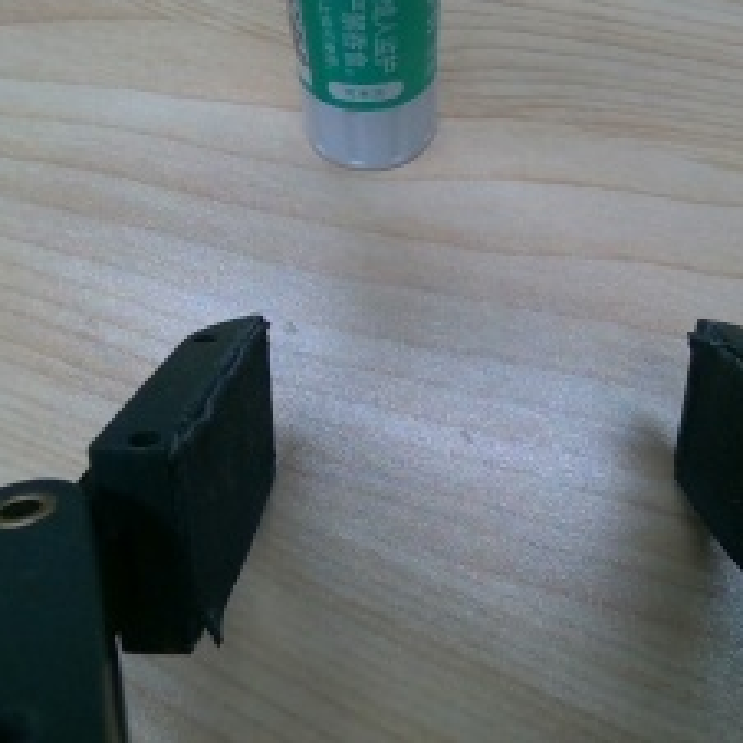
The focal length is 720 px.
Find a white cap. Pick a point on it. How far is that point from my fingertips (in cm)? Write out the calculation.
Where the fingertips would meet: pixel (476, 389), depth ≈ 11.2 cm
White cap: pixel (366, 139), depth ≈ 12.6 cm
Forward = object depth − fingertip depth = 12.6 − 11.2 = 1.4 cm
Right of the fingertips ≈ -1.8 cm
Down from the fingertips ≈ -4.3 cm
Total distance = √(forward² + right² + down²) = √(1.4² + (-1.8)² + (-4.3)²) = 4.9 cm
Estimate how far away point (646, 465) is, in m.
0.106
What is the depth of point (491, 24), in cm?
15.4
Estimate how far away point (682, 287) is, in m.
0.121
